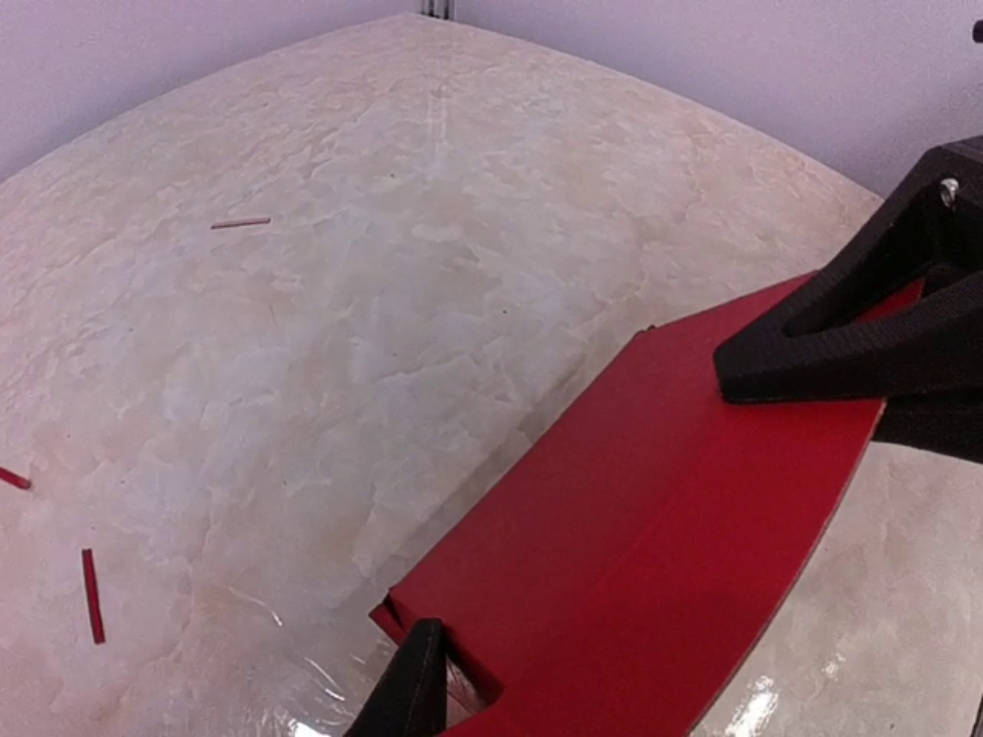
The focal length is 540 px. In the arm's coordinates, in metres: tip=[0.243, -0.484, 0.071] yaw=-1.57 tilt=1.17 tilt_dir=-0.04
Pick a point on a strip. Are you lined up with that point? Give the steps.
Strip: pixel (86, 553)
Where the gripper would land if it went straight down: (500, 637)
Offset right in the picture ~ -0.145 m
Offset up in the picture ~ 0.027 m
Picture right, in the arm's axes = (cos(yaw), sin(yaw)) = (cos(-1.57), sin(-1.57)) = (0.001, -1.000)
Picture up, in the arm's axes = (-sin(yaw), cos(yaw)) = (1.000, 0.001)
Move = offset right * picture right + offset up * picture up = -0.145 * (0.001, -1.000) + 0.027 * (1.000, 0.001) = (0.027, 0.145) m
Target = tip + move = (0.243, -0.484) + (0.027, 0.145) = (0.270, -0.339) m
Distance to move = sqrt(0.027**2 + 0.145**2) = 0.147 m
Lined up (within 0.02 m)? 0.147 >= 0.02, so no
